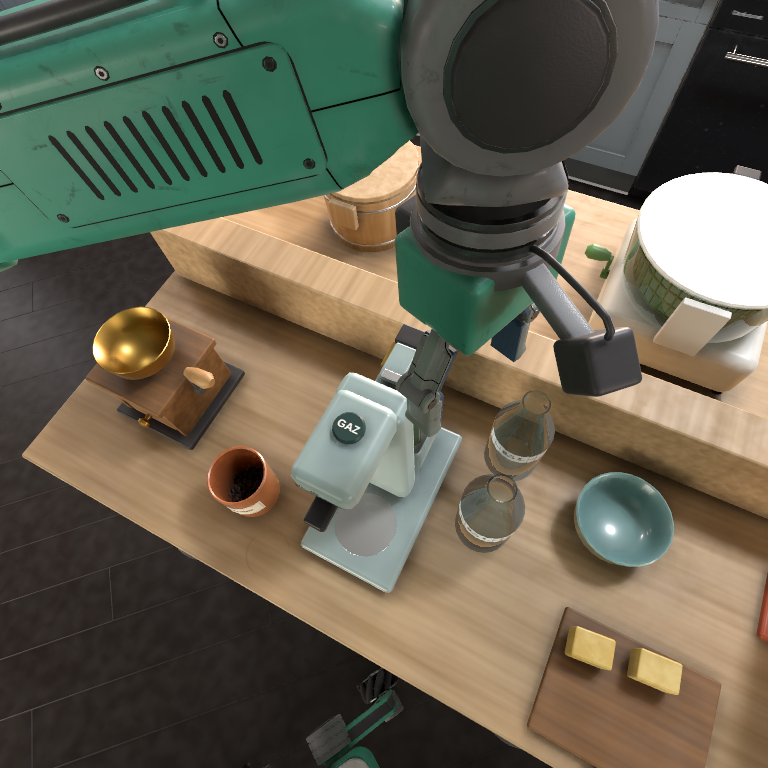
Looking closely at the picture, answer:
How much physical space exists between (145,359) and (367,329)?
1.124ft

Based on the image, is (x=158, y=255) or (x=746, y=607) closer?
(x=746, y=607)

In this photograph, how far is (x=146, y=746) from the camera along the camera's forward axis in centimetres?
143.1

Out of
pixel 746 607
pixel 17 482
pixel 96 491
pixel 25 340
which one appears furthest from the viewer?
pixel 25 340

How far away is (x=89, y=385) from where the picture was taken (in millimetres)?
909

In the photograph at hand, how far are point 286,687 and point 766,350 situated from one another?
1.451 metres

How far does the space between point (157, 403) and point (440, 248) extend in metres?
0.636

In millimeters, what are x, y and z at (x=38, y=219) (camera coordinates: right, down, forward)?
(-134, -64, 198)

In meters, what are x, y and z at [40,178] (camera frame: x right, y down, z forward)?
(-0.122, -0.073, 0.182)

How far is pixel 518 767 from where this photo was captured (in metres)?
1.358

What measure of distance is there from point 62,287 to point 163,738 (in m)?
1.776

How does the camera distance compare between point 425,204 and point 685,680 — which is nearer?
point 425,204

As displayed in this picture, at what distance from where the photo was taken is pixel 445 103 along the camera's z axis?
0.499ft

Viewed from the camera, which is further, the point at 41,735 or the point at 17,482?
the point at 17,482

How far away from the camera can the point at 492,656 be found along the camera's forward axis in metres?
0.682

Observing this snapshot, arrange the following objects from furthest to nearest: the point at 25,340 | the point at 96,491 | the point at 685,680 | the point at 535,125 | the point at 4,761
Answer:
the point at 25,340 → the point at 4,761 → the point at 96,491 → the point at 685,680 → the point at 535,125

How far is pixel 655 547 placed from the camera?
0.700 metres

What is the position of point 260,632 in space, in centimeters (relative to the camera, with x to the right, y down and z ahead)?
(-37.3, 75.1, 154.3)

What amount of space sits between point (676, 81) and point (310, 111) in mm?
2083

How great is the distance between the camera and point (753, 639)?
67.2 cm

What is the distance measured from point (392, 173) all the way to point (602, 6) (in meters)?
0.813

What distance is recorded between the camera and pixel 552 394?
0.724 metres

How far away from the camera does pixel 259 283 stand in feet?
2.843
